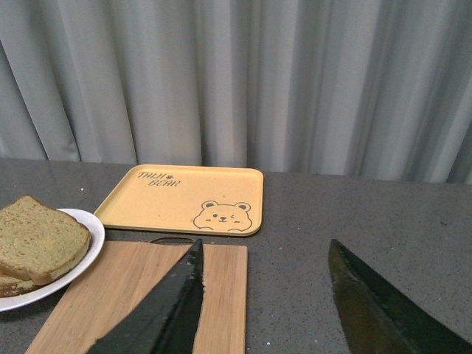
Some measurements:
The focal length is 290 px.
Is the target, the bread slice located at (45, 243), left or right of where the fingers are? Left
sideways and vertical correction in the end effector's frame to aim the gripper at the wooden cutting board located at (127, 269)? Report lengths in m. 0.17 meters to the left, 0.25 meters down
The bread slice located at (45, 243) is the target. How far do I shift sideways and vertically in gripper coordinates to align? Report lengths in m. 0.28 meters to the left, 0.21 meters down
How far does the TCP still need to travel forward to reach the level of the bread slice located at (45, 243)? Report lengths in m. 0.23 meters
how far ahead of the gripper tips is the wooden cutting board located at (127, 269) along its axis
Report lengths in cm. 22 centimeters
